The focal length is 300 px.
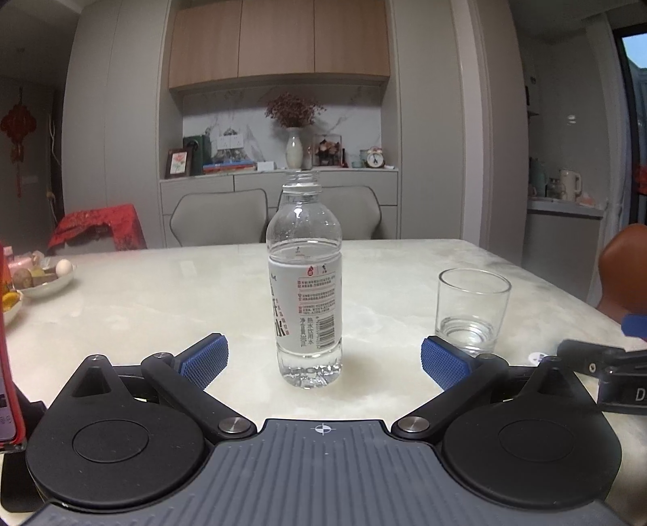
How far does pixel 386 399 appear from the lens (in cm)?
23.2

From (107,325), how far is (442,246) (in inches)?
29.51

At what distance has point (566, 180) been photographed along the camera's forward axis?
170.2 cm

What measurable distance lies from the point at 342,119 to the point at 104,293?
1614 mm

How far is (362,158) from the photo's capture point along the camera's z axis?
1.660 metres

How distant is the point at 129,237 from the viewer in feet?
3.261

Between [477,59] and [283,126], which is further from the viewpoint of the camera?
[283,126]

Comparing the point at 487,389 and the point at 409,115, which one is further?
the point at 409,115

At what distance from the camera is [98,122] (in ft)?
3.980

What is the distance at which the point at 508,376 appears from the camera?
0.272 ft

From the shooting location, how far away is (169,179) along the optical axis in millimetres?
1420

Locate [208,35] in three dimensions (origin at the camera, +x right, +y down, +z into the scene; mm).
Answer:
(-637, -1270, 1236)

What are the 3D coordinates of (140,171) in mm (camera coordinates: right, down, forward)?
(-958, -488, 1333)

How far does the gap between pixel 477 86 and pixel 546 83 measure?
3.871 ft

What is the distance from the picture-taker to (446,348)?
120 millimetres

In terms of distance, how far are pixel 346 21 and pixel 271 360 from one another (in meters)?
1.754

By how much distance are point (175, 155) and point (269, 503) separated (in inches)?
67.76

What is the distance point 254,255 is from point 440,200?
1188 mm

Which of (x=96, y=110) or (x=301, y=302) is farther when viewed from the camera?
(x=96, y=110)

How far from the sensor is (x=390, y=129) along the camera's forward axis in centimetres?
152.2

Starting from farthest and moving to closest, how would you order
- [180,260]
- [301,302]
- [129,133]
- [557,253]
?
[557,253] > [129,133] > [180,260] > [301,302]

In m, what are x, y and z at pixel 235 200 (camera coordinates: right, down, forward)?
(-0.382, -0.282, 1.268)

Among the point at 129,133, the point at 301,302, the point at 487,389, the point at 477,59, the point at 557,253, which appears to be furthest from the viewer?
the point at 557,253
